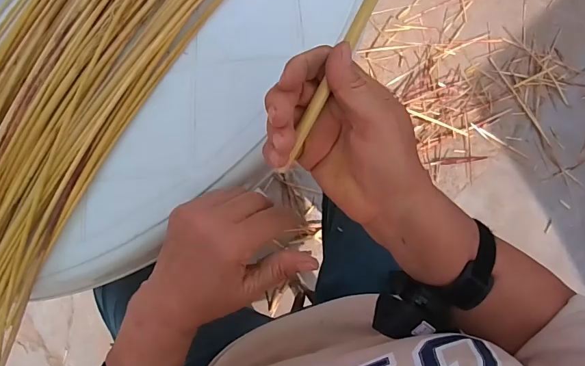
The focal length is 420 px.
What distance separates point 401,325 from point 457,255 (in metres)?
0.066

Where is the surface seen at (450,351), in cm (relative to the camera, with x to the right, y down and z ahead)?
(10.3, 10.9, 24.2)

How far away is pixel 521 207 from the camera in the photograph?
1070 mm

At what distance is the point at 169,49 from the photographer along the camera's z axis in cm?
36.0

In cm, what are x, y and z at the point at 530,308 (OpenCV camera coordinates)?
(18.6, 9.9, 28.0)

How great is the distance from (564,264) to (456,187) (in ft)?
1.377

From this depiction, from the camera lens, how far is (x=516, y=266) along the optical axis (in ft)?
0.939

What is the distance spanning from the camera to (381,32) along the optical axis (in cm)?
118.2

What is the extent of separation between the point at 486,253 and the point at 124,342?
10.89 inches

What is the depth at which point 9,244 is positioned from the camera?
300mm

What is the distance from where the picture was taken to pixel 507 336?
286 millimetres

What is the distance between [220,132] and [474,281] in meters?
0.234

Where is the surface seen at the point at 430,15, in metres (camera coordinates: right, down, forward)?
(0.447, -0.529, 1.223)

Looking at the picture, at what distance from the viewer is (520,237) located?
1.043m

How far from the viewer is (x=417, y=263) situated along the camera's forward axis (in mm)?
282

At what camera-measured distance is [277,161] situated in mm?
253
